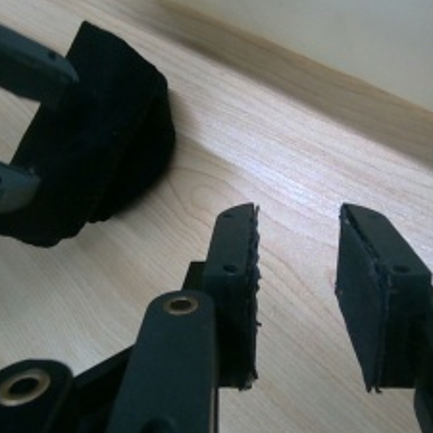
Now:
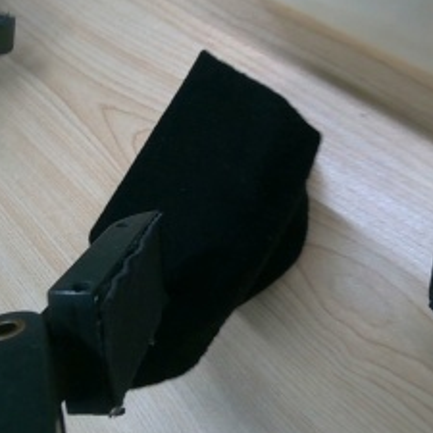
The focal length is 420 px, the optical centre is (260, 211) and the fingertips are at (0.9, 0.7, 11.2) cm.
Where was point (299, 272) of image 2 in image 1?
[169, 187]
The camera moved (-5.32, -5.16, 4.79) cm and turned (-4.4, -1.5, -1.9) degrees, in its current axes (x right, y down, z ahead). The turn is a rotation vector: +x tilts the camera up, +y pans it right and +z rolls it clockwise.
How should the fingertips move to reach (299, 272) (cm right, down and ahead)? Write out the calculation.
Same point in image 1: (169, 187)
Lens distortion: small
Corrected for the turn = (169, 187) rotated by (4.4, 1.5, 1.9) degrees = (181, 152)
Shift in y = 152 - 272 = -120 px
Pixels from centre = 152 - 211 = -59 px
Depth = (focal length * move down - pixels from centre * move ahead) / shift = (420 * (-5.16) - (-59) * 4.79) / (-120) = (-2167.2 - (-282.61)) / (-120) = -1884.59 / (-120) = 15.7 cm
Right of the camera = (x - centre x) * depth / focal length = (299 - 260) * 15.7 / 420 = 1.5 cm
Down from the camera = (y - centre y) * depth / focal length = (272 - 211) * 15.7 / 420 = 2.3 cm
From the fingertips = (right, down, depth) - fingertips = (1.5, 2.3, 15.7) - (0.9, 0.7, 11.2) = (0.6, 1.6, 4.5) cm
Between the fingers? no
